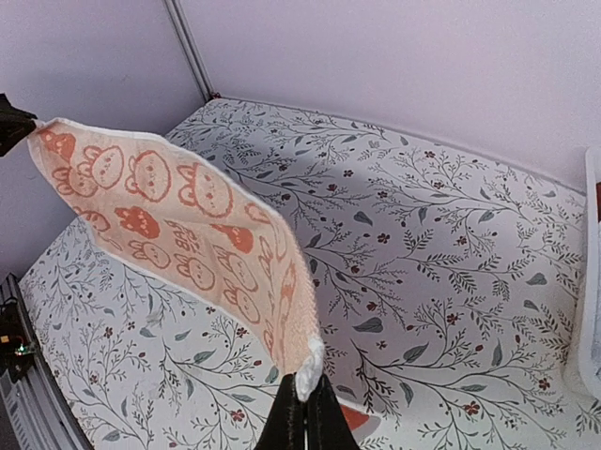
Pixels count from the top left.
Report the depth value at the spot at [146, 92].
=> The camera is 72cm from the spot at [146, 92].
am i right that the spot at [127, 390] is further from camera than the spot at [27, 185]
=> no
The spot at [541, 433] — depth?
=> 22cm.
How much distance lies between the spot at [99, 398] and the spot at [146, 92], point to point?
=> Approximately 71cm.
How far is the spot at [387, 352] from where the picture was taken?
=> The camera is 32cm from the spot at [387, 352].
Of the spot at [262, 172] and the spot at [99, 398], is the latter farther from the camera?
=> no
